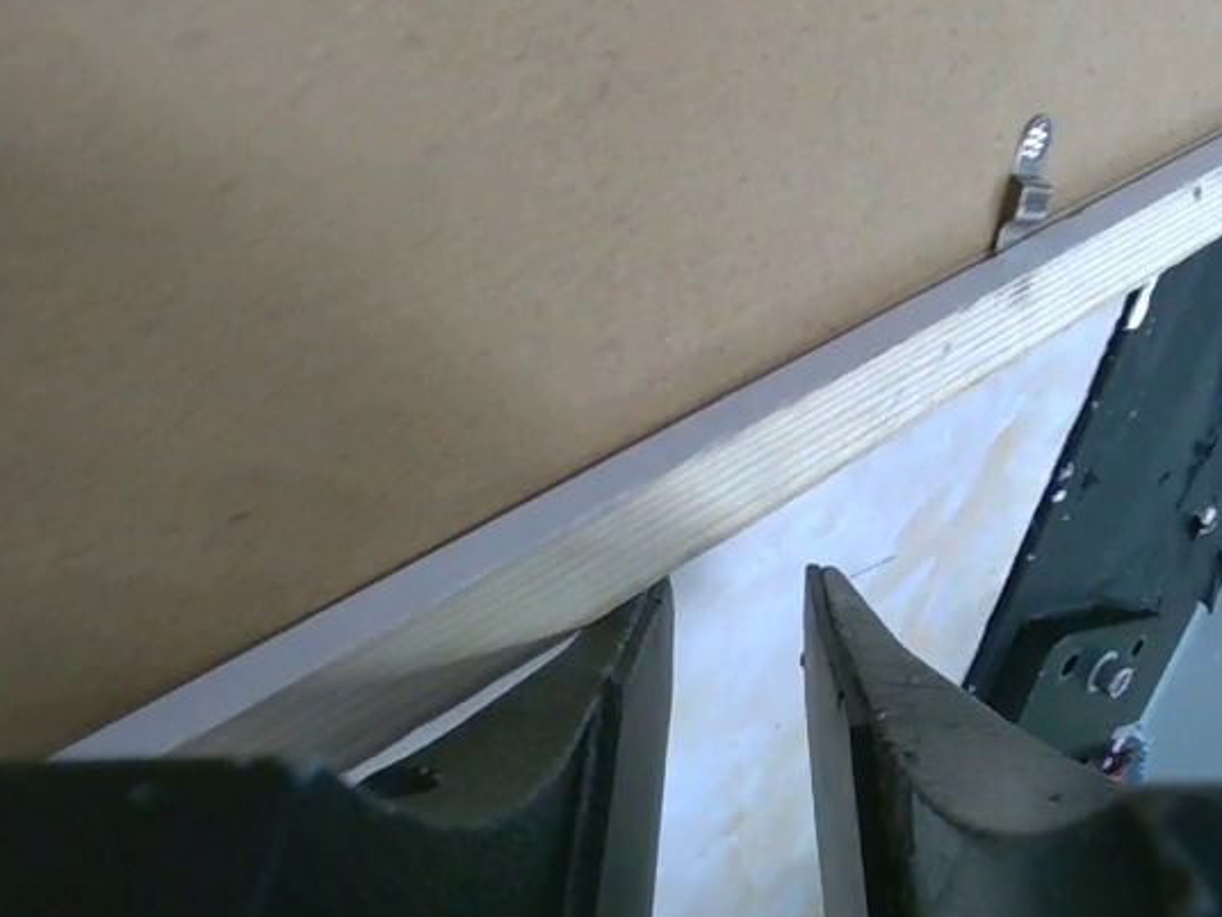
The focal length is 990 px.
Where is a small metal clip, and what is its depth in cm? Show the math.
Pixel: (1031, 151)
Opposite edges: (1018, 240), (1044, 115)
Size in pixels = √((1044 − 1018)² + (240 − 115)²) = 128 px
Physical size ≈ 2.0 cm
Depth = focal length × physical size ÷ size in pixels = 990 × 2.0 ÷ 128 = 15.5 cm
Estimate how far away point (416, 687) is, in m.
0.124
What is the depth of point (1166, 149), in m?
0.178
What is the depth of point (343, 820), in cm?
3.6
